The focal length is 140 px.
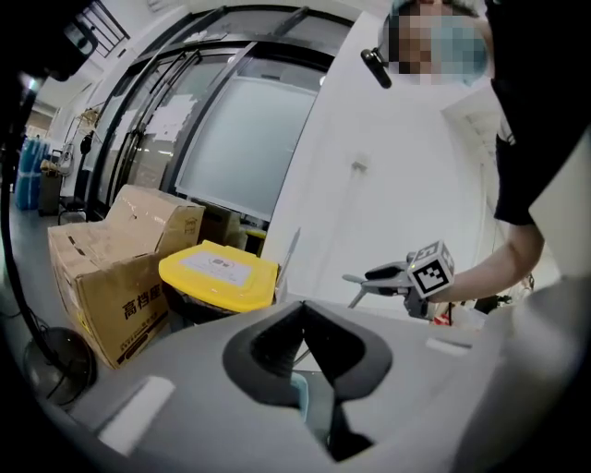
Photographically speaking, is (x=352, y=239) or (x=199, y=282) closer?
(x=199, y=282)

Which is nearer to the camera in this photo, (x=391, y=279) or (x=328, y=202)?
(x=391, y=279)

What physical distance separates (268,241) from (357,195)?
21.49 inches

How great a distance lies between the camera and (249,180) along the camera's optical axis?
0.97 m

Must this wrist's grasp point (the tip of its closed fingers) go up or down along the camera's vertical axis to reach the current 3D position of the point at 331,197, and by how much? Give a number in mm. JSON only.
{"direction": "up", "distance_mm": 252}

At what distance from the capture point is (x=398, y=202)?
755 millimetres

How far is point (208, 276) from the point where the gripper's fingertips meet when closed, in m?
0.35

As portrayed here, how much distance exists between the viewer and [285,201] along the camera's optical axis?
0.67 m

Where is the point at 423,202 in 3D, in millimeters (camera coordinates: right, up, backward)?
(894, 227, -777)

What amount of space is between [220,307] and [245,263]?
21.5 cm

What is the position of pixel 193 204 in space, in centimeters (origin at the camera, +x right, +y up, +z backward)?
(-59.8, 17.3, -68.3)

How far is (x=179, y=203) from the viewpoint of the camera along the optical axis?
22.47 inches

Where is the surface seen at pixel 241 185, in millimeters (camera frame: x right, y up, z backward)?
(-420, 371, -971)

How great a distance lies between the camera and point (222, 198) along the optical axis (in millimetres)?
970

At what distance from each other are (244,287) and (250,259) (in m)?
0.23

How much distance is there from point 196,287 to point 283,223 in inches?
18.51

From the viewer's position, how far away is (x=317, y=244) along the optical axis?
2.392 ft

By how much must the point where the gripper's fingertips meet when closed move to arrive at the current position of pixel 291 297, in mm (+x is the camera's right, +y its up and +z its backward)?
(-33, -203, -425)

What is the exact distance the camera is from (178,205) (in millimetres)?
530

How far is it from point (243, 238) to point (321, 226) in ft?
3.66

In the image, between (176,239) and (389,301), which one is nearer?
(176,239)

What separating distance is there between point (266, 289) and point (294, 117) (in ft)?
4.06

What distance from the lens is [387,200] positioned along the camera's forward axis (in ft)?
2.44

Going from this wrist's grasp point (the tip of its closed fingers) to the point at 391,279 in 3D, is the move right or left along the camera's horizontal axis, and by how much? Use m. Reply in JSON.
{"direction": "right", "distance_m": 0.196}

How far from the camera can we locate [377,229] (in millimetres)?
757

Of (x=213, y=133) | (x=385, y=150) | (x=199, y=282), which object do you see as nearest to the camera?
(x=199, y=282)

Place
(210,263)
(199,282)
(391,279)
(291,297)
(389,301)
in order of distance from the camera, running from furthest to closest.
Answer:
(389,301)
(291,297)
(210,263)
(199,282)
(391,279)
